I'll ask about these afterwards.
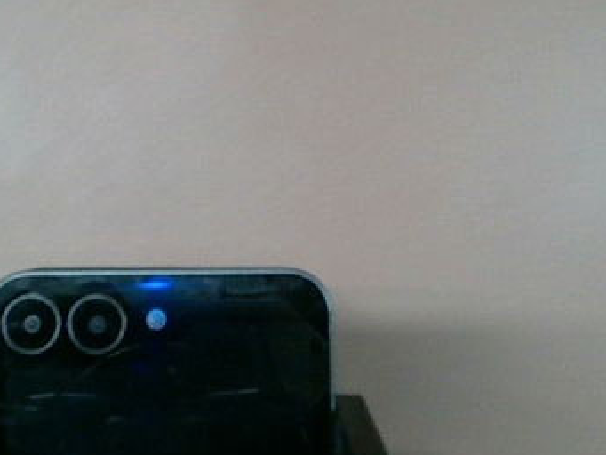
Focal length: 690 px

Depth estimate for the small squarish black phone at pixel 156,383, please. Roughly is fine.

Roughly 15 cm from the viewpoint.

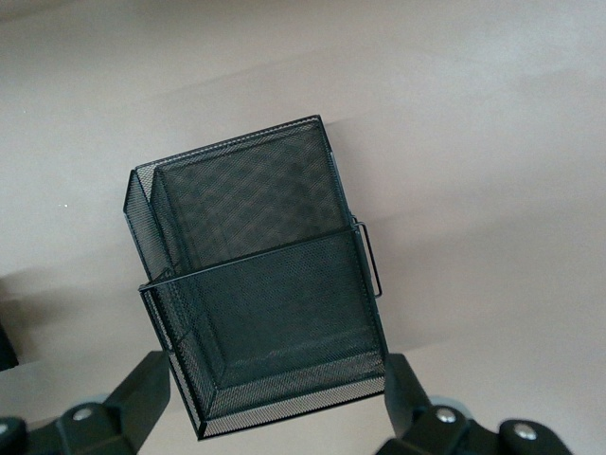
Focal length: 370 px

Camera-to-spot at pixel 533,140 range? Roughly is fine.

I'd say 52 cm.

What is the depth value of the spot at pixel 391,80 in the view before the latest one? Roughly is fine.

Looks like 20 cm.

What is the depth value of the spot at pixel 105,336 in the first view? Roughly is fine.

Roughly 14 cm.

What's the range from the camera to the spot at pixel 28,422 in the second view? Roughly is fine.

It's about 59 cm away.

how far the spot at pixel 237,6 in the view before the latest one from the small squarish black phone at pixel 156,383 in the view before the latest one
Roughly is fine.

~11 cm

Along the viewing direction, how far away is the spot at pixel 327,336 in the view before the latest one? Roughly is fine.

I'd say 15 cm.

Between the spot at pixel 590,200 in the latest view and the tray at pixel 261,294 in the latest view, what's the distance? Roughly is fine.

I'd say 51 cm.

